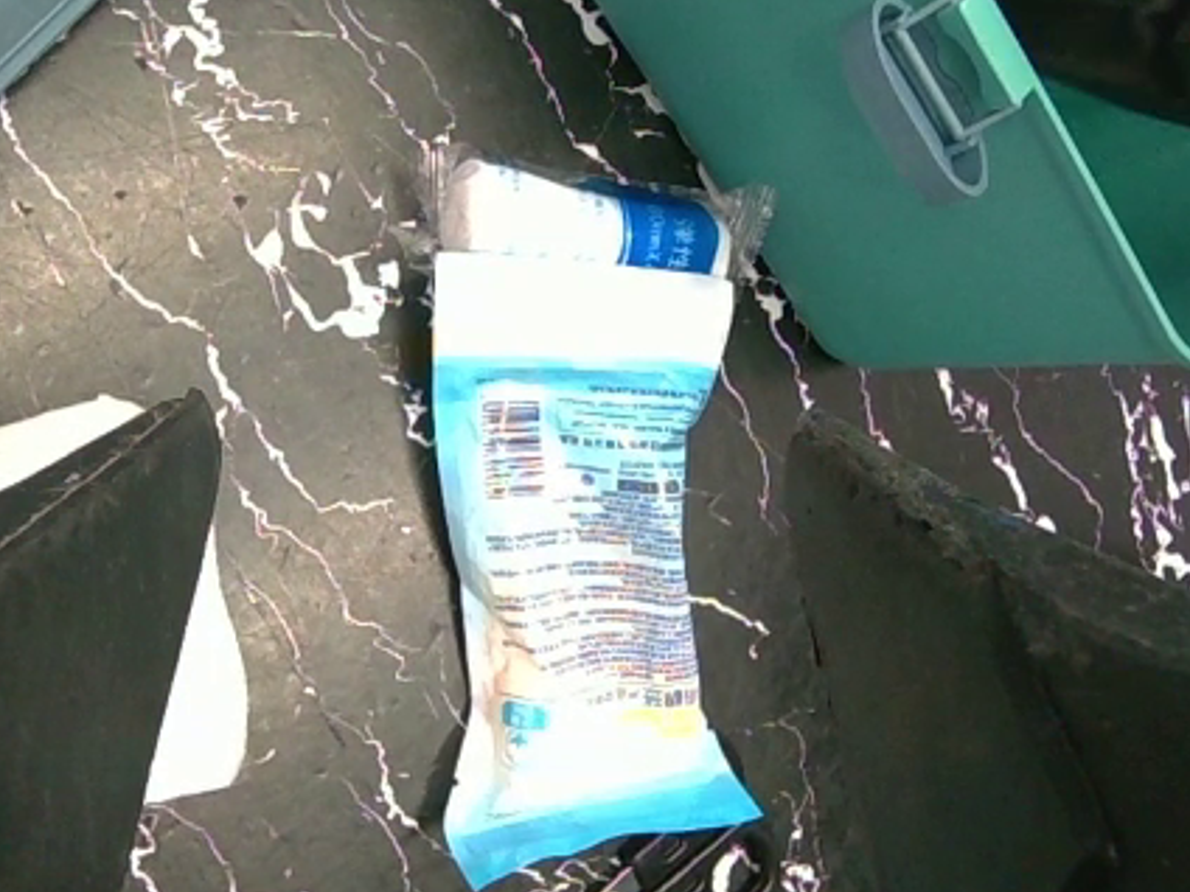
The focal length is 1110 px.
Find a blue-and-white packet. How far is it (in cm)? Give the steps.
Location: (573, 366)
Edges: (583, 263), (602, 840)
Span in pixels = sqrt((602 - 583)**2 + (840 - 263)**2) = 577 px
True span ~ 15.3 cm
Depth = focal length * true span / span in pixels = 1110 * 15.3 / 577 = 29.4 cm
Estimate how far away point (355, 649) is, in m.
0.288
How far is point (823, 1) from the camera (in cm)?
27.3
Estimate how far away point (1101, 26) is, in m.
0.289
